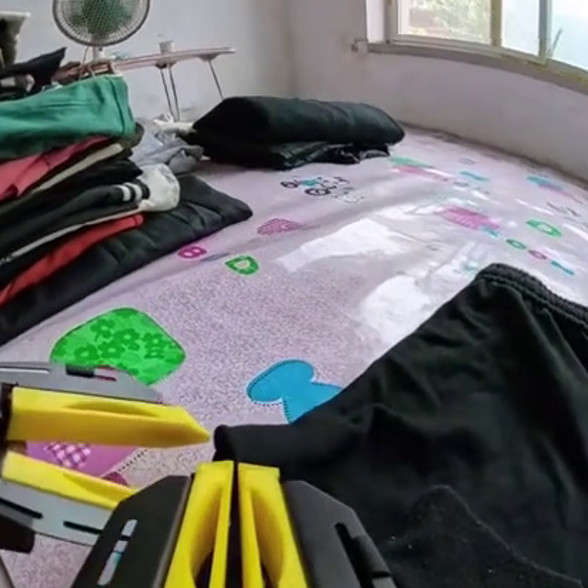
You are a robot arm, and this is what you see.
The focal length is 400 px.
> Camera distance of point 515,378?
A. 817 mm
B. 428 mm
B.
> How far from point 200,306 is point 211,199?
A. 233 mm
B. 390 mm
B.
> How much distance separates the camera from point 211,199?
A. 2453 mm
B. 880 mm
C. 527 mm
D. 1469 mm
B.
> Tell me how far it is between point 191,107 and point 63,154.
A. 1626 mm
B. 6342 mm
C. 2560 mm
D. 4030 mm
A.
